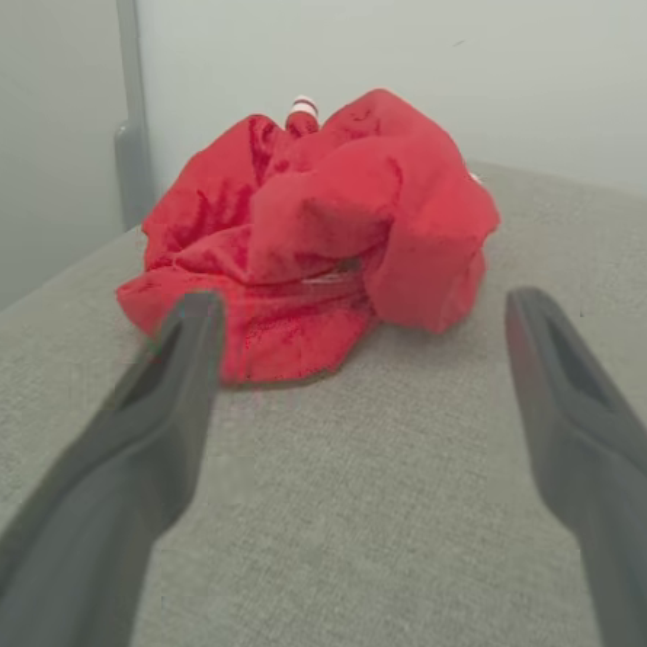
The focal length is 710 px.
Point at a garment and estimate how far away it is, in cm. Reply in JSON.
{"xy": [313, 231], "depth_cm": 27.6}
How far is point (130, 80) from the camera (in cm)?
85.6
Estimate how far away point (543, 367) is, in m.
0.087
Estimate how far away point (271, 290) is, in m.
0.298
